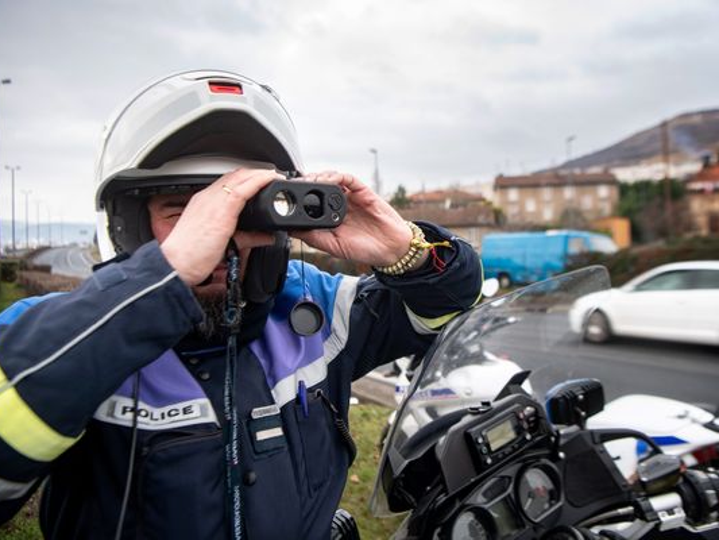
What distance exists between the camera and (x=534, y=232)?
17.7 meters

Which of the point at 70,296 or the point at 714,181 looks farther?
the point at 714,181

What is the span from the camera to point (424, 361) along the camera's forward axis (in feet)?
5.47

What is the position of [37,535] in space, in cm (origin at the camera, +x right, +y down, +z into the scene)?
(-152, 125, 255)

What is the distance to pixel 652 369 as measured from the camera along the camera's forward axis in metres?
6.96

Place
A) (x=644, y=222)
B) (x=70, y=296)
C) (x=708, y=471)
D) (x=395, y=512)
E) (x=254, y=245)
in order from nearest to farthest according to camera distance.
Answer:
(x=70, y=296) < (x=254, y=245) < (x=395, y=512) < (x=708, y=471) < (x=644, y=222)

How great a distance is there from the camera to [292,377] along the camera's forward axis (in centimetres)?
134

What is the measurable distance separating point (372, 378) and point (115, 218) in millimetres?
5210

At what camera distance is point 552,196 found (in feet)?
146

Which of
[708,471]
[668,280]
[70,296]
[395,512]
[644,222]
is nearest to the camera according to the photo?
[70,296]

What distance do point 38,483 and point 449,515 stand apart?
0.92 meters

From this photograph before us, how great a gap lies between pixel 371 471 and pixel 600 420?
1.53 m

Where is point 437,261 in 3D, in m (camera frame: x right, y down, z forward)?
(0.22, -0.02, 1.51)

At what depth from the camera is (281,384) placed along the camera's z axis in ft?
4.34

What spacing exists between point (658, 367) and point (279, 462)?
7.16 metres

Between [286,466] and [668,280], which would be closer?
[286,466]

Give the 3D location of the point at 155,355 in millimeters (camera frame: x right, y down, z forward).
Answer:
(-368, 155, 974)

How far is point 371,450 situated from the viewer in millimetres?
3997

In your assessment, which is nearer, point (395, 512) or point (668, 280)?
point (395, 512)

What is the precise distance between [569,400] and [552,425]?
0.43 feet

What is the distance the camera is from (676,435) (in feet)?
9.55

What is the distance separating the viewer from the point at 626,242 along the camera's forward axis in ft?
94.3

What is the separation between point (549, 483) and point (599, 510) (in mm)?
177
